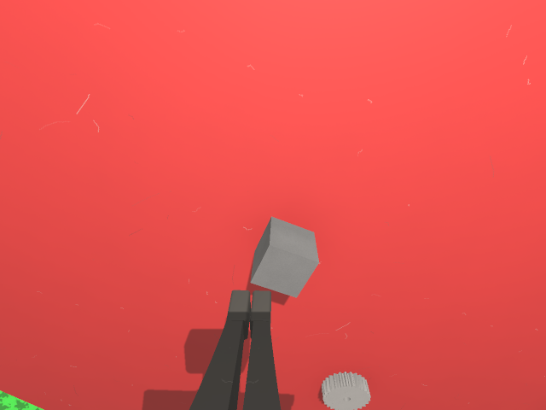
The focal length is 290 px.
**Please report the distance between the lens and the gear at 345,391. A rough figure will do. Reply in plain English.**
It's 30 cm away.

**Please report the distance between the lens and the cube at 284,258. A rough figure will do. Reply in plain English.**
It's 19 cm away.

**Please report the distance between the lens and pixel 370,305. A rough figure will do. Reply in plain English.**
It's 26 cm away.

